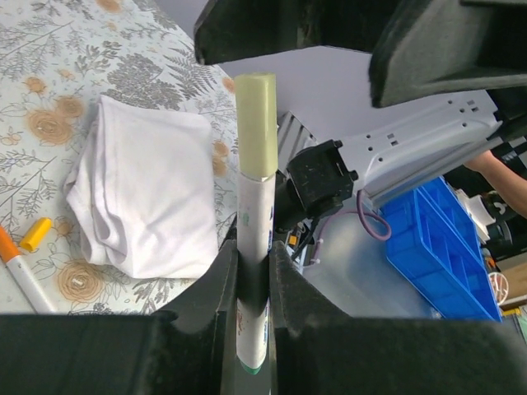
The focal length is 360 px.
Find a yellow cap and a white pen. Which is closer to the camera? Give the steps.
Yellow cap: pixel (41, 226), depth ≈ 31.1 cm
White pen: pixel (254, 85), depth ≈ 10.0 cm
Comparison: 10.0 < 31.1
Closer: white pen
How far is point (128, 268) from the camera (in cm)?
32.5
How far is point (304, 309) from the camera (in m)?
0.078
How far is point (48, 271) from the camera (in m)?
0.307
